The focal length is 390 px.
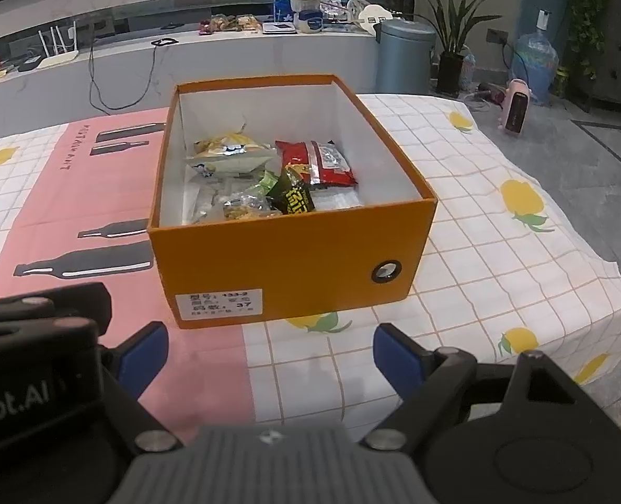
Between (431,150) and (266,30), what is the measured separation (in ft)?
4.146

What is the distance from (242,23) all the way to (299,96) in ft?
4.419

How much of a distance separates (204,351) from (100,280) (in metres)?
0.138

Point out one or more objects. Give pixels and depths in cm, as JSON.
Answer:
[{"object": "orange cardboard box", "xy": [278, 270], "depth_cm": 28.7}, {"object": "yellow-and-white bag", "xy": [231, 152], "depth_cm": 43.0}, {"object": "red packet", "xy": [323, 163], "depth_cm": 45.5}, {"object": "black packet", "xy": [294, 199], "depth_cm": 37.7}]

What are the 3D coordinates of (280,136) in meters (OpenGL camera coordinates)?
(-0.039, 0.157, -0.514)

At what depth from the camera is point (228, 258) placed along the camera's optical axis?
0.877 feet

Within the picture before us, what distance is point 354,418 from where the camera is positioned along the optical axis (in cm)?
28.8

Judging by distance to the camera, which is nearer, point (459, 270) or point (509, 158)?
point (459, 270)

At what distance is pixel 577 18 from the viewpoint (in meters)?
1.685

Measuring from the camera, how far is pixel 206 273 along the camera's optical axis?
0.898 ft

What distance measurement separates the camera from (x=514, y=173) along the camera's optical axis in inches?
20.45

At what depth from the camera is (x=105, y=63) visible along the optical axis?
1315 mm

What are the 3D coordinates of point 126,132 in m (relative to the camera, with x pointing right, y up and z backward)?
(-0.296, 0.193, -0.562)

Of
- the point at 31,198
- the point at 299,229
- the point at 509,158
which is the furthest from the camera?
the point at 509,158

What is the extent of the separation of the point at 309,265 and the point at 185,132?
299mm

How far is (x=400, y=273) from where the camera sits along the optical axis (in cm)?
32.4

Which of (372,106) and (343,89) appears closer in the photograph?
(343,89)

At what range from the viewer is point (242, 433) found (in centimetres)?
5.9
